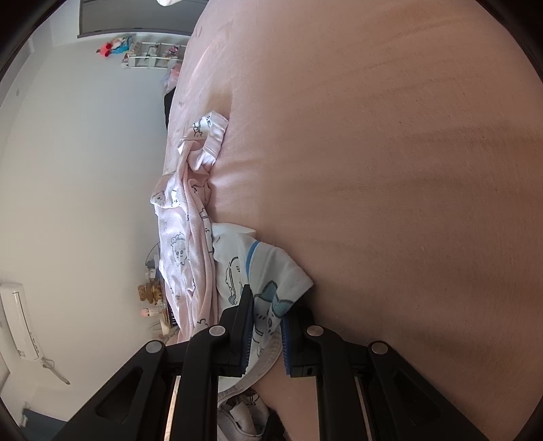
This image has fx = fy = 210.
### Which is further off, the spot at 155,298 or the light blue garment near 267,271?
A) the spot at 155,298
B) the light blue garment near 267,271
A

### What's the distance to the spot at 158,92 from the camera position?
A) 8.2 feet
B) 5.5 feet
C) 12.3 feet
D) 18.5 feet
B

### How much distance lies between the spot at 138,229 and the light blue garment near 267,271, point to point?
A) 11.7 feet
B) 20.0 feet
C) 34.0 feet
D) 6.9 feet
D

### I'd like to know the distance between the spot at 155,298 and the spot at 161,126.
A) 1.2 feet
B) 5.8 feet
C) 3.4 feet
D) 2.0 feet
B

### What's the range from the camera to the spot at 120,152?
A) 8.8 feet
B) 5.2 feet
B

